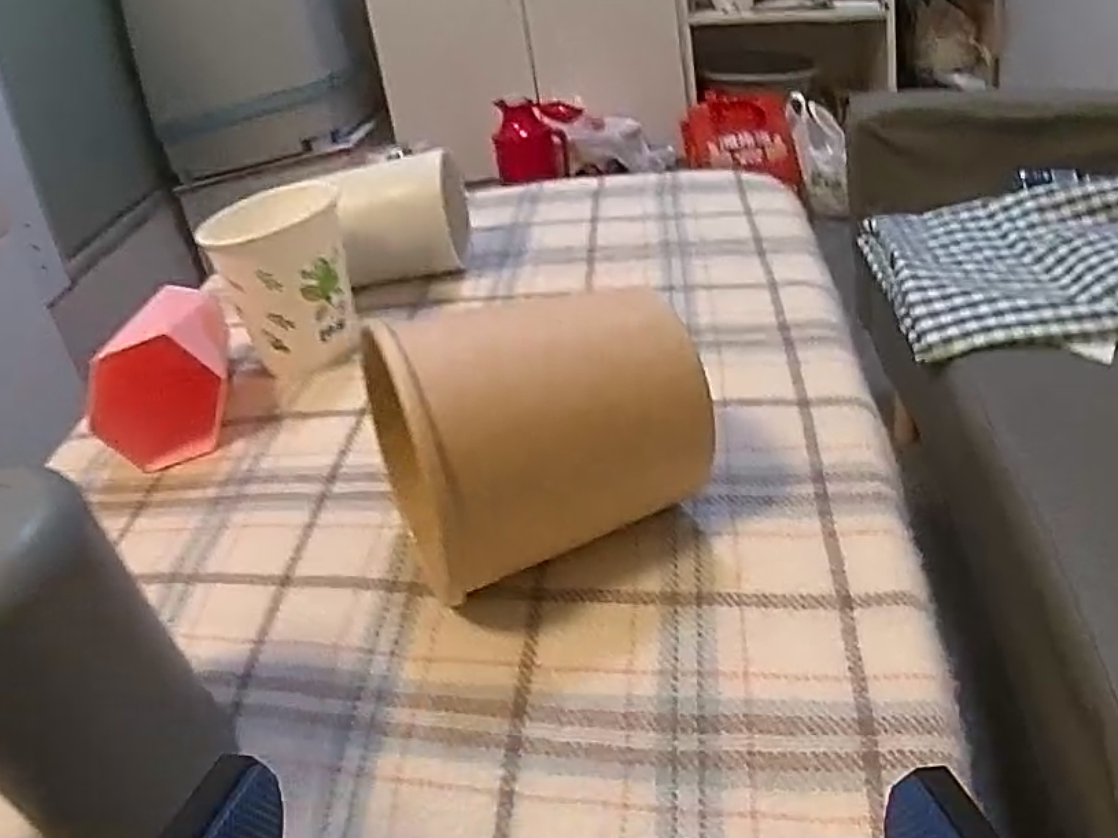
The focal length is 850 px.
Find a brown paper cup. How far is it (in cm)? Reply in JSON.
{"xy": [530, 429], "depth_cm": 22.2}
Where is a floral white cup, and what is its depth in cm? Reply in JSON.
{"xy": [270, 250], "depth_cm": 34.5}
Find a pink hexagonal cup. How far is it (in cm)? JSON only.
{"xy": [157, 399], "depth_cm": 33.5}
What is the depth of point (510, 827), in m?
0.202
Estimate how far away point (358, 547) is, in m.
0.292
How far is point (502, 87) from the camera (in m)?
1.717
